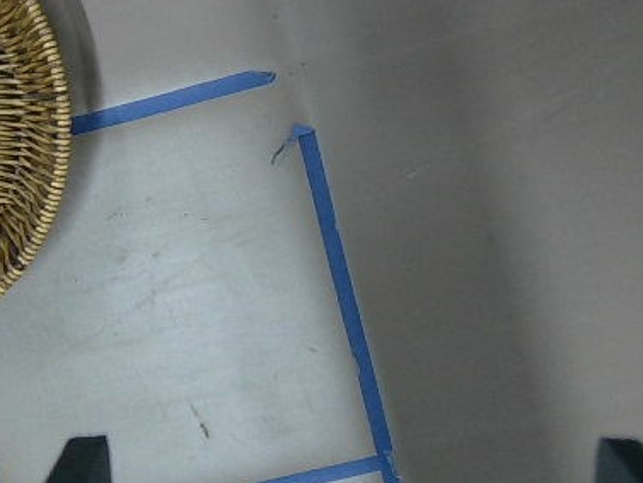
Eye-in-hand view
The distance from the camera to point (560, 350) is 47.3 centimetres.
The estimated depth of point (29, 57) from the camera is 40.4 centimetres.
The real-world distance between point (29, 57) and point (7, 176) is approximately 7.0 centimetres.
